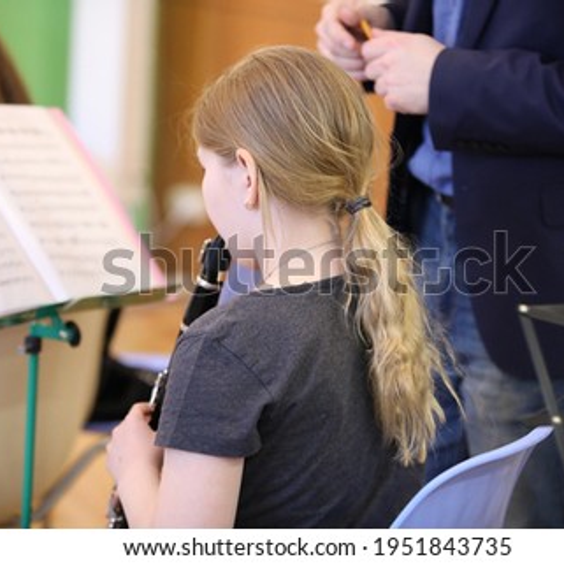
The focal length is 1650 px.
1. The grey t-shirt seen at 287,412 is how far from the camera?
1.97 m.
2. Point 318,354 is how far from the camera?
1.98 m.
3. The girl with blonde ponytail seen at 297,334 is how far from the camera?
1.97 m.
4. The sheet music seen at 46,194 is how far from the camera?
2.53 m.
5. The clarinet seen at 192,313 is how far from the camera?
2.25 m.
